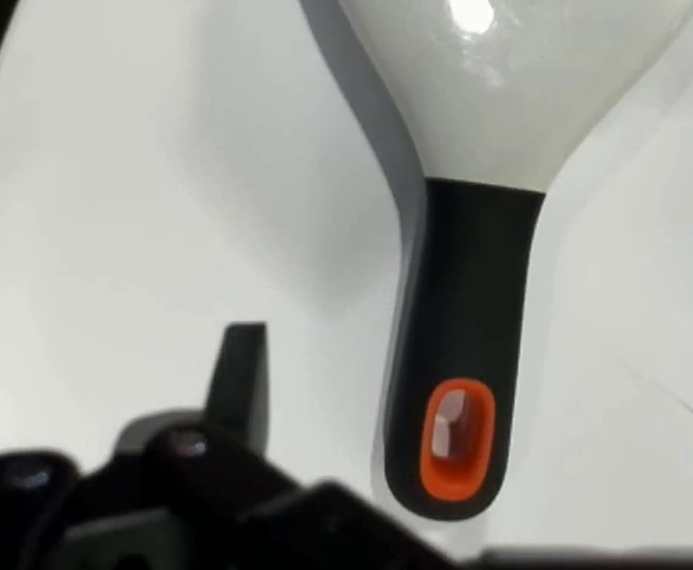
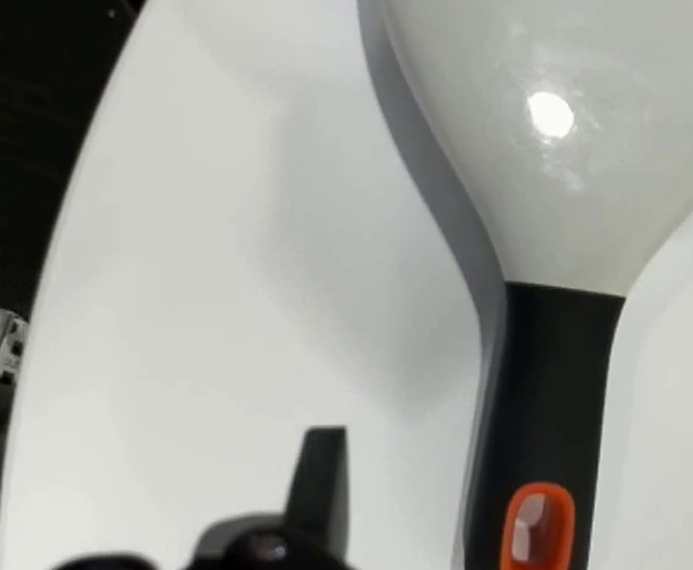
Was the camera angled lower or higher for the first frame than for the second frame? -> lower
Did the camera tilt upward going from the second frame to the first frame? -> no
